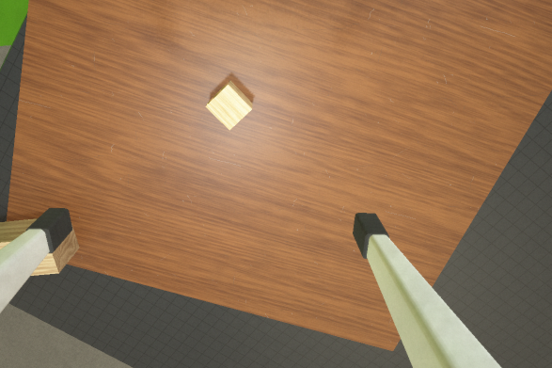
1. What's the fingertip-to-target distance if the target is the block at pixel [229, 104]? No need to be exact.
7 inches.
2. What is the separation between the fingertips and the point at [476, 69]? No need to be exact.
11 inches.
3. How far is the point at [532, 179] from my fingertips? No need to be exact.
14 inches.
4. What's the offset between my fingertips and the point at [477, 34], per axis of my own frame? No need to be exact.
8 inches to the right / 2 inches up / 8 inches forward.
